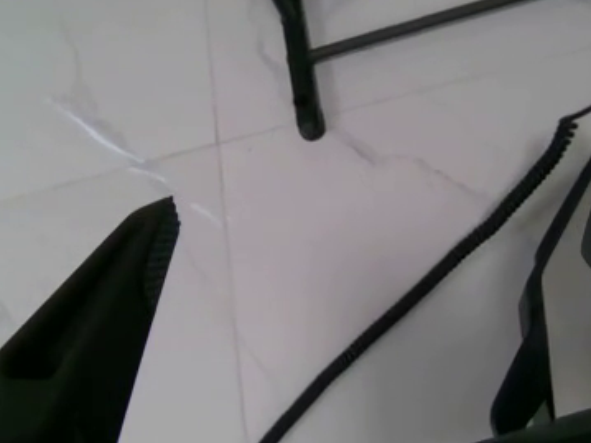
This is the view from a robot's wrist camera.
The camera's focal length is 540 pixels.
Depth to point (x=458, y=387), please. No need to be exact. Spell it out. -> sixty-nine centimetres
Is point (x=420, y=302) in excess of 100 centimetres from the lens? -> no
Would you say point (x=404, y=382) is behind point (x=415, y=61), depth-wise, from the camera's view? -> no
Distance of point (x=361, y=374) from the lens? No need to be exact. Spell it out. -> seventy-three centimetres
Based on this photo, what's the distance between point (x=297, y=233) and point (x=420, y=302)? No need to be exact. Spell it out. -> twenty-one centimetres
